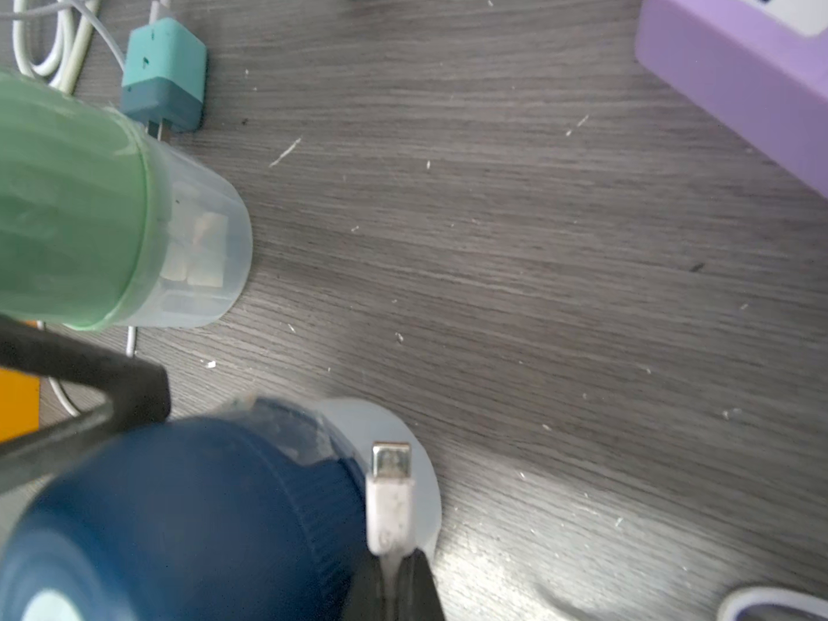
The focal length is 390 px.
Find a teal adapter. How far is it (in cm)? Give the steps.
Pixel: (167, 56)
Opposite edges: (125, 67), (205, 79)
Apparent size = sqrt((205 - 125)^2 + (79 - 67)^2) = 81 px
Real size: about 4.3 cm
Distance = focal length * real size / apparent size = 390 * 4.3 / 81 = 20.7 cm
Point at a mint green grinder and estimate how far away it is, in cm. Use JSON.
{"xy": [36, 214], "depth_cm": 12.5}
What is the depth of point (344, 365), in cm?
18.4
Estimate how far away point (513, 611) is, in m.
0.147
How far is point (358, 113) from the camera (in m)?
0.185
